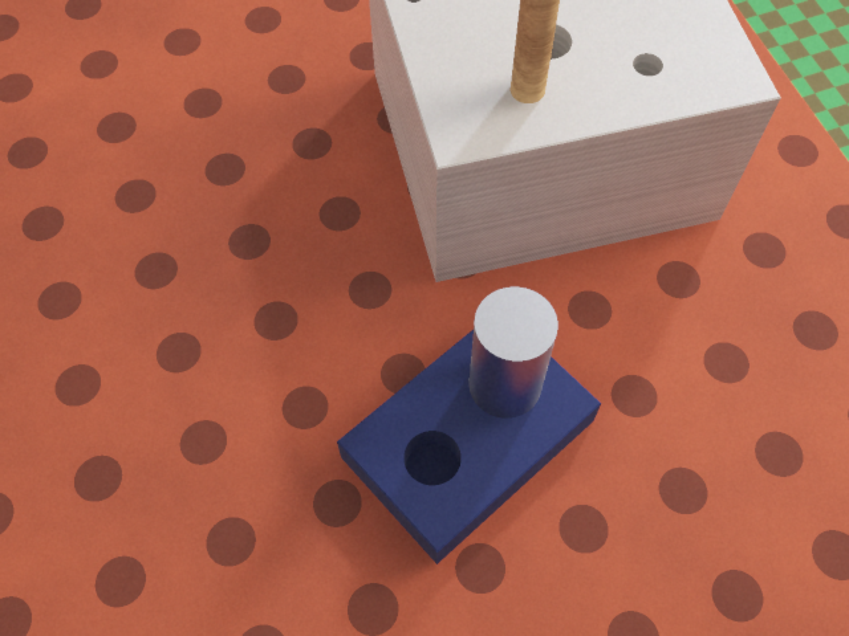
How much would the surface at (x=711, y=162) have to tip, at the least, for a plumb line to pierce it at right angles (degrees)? 90
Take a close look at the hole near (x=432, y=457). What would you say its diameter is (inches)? 0.8
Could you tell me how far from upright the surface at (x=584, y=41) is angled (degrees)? 90
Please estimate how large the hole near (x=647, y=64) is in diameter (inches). 0.4
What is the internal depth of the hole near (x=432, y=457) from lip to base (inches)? 0.5
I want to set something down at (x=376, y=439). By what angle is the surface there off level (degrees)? 0
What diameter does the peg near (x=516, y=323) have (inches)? 1.0
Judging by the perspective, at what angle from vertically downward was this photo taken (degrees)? 27
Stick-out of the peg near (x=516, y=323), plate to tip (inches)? 1.9
